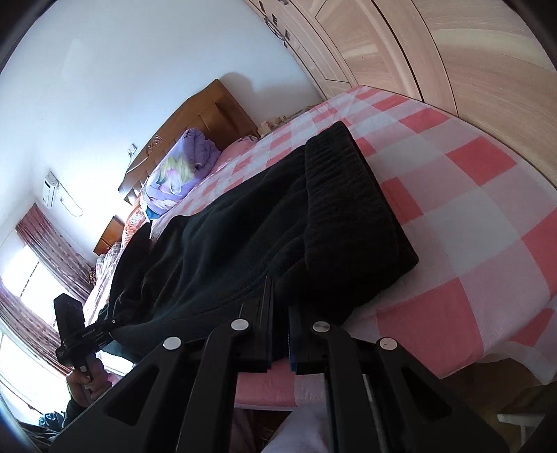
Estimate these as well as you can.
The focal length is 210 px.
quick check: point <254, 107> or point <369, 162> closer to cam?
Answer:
The closer one is point <369, 162>.
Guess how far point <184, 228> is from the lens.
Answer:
15.0 in, roughly.
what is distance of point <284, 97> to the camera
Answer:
The depth is 62.1 in.
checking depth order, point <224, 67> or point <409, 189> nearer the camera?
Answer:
Point <409, 189> sits closer.
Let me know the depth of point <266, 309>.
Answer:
About 3.6 in.
